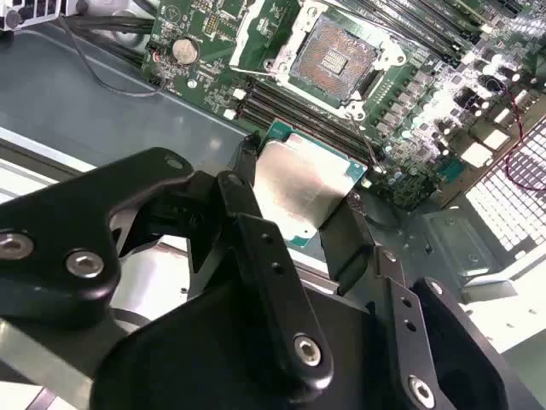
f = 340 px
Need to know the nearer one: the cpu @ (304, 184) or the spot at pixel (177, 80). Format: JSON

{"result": "cpu @ (304, 184)"}

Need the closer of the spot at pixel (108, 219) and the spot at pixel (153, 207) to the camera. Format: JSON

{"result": "spot at pixel (108, 219)"}

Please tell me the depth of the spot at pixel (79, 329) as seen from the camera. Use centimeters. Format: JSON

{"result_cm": 6.0}

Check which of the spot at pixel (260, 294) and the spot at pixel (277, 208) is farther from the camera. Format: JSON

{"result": "spot at pixel (277, 208)"}

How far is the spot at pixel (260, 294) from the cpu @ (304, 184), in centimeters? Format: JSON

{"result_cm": 8.5}

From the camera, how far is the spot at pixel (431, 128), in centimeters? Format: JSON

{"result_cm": 31.2}

